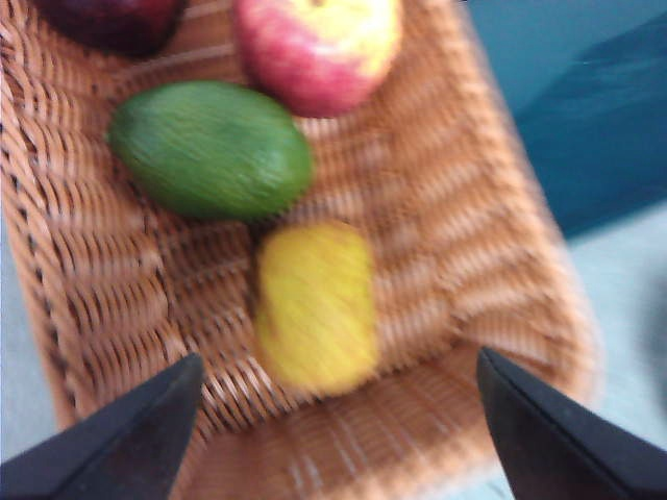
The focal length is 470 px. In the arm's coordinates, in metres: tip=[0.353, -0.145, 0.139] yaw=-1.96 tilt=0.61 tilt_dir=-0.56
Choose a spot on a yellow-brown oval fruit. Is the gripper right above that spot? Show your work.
Yellow-brown oval fruit: pixel (315, 306)
Spot straight below the gripper: (325, 365)
Gap right in the picture ≈ -0.005 m
Gap up in the picture ≈ 0.023 m
Picture right, in the arm's axes = (cos(yaw), sin(yaw)) = (cos(-1.96), sin(-1.96)) = (-0.379, -0.925)
Picture up, in the arm's axes = (-sin(yaw), cos(yaw)) = (0.925, -0.379)
Move = gap right · picture right + gap up · picture up = -0.005 · (-0.379, -0.925) + 0.023 · (0.925, -0.379) = (0.023, -0.004) m
New position = tip + move = (0.353, -0.145) + (0.023, -0.004) = (0.376, -0.149) m
Length of the move = √(0.023² + (-0.004)²) = 0.023 m
Lined up (within 0.02 m)? 0.023 ≥ 0.02, so no
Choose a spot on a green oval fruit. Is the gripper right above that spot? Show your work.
Green oval fruit: pixel (211, 149)
Spot straight below the gripper: (325, 365)
Gap right in the picture ≈ -0.046 m
Gap up in the picture ≈ 0.083 m
Picture right, in the arm's axes = (cos(yaw), sin(yaw)) = (cos(-1.96), sin(-1.96)) = (-0.379, -0.925)
Picture up, in the arm's axes = (-sin(yaw), cos(yaw)) = (0.925, -0.379)
Move = gap right · picture right + gap up · picture up = -0.046 · (-0.379, -0.925) + 0.083 · (0.925, -0.379) = (0.094, 0.011) m
New position = tip + move = (0.353, -0.145) + (0.094, 0.011) = (0.447, -0.134) m
Length of the move = √(0.094² + 0.011²) = 0.095 m
Lined up (within 0.02 m)? 0.095 ≥ 0.02, so no
